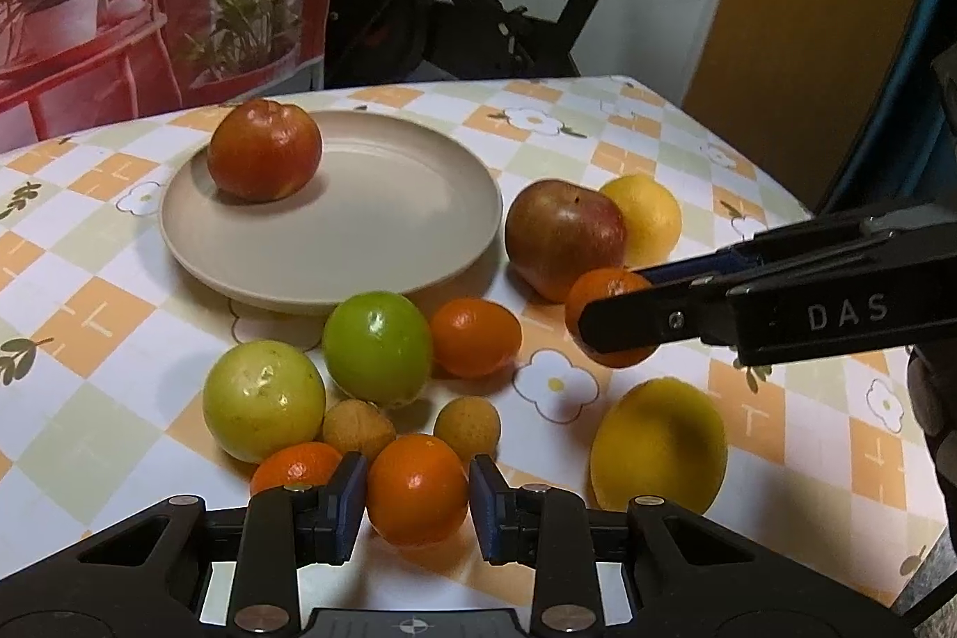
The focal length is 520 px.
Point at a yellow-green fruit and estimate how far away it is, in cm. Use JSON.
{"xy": [469, 426], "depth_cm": 20.2}
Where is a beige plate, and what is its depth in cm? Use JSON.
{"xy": [399, 206], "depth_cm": 31.8}
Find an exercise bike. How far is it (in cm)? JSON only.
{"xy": [388, 24], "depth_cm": 118.4}
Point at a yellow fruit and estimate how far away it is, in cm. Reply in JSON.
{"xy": [662, 442], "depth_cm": 17.6}
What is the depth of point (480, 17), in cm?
109.1
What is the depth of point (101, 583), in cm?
6.1
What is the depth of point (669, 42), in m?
1.133
